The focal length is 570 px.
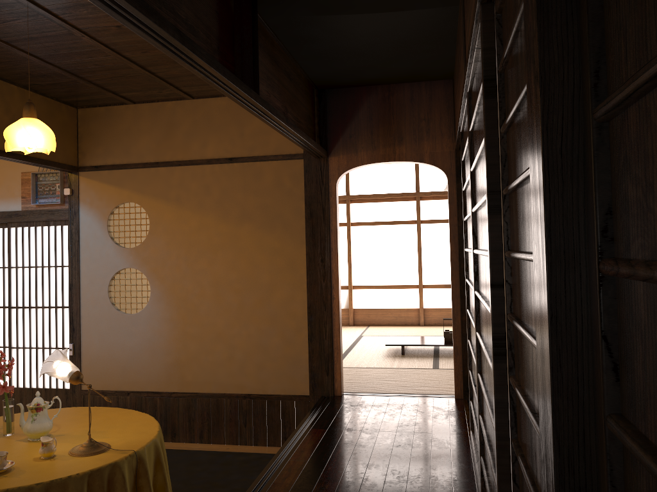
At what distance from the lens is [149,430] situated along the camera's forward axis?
313cm

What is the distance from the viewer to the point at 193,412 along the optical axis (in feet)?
16.3

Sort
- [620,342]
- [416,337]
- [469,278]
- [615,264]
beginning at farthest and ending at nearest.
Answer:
1. [416,337]
2. [469,278]
3. [620,342]
4. [615,264]

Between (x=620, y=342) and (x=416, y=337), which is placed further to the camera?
(x=416, y=337)

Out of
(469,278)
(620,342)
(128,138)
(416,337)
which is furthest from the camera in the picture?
(416,337)

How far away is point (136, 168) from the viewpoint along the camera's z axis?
5147mm

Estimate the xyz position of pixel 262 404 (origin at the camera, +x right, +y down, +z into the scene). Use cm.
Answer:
(-56, 150, 486)

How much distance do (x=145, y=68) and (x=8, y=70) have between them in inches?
39.4

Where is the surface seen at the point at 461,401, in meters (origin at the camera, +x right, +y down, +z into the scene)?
(1.04, 1.36, 4.46)

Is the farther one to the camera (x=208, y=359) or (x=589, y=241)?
(x=208, y=359)

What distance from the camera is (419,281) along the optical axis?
875 centimetres

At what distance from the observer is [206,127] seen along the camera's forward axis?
16.5ft

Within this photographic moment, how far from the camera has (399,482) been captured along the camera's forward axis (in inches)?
117

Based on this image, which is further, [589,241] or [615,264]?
[589,241]

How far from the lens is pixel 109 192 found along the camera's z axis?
5199 mm

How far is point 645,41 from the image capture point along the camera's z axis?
0.58m

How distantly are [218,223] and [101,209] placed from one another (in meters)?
1.14

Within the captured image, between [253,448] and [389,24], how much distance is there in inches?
139

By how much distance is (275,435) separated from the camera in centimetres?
483

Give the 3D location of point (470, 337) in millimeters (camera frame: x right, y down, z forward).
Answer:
(901, 684, 3604)

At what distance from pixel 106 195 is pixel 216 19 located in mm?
3000

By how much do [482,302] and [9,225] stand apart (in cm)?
487

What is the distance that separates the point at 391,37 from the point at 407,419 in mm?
2629
